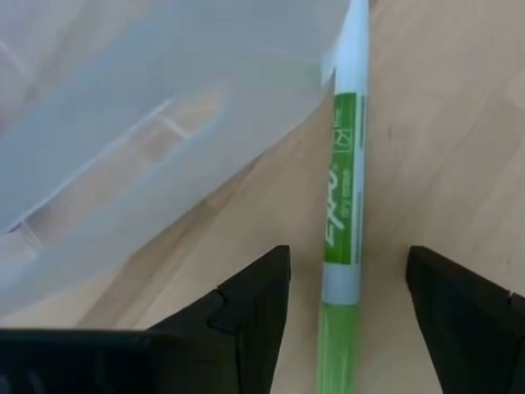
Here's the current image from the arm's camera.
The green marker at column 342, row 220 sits 0.5 inches from the gripper's fingertips.
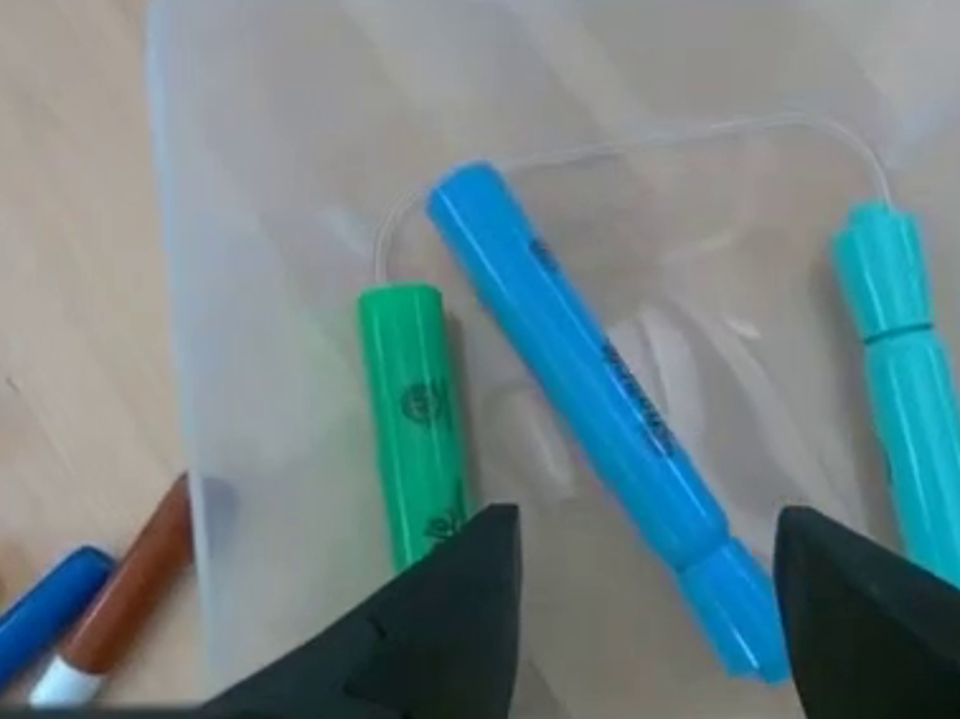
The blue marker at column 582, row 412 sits 2.2 inches from the gripper's fingertips.
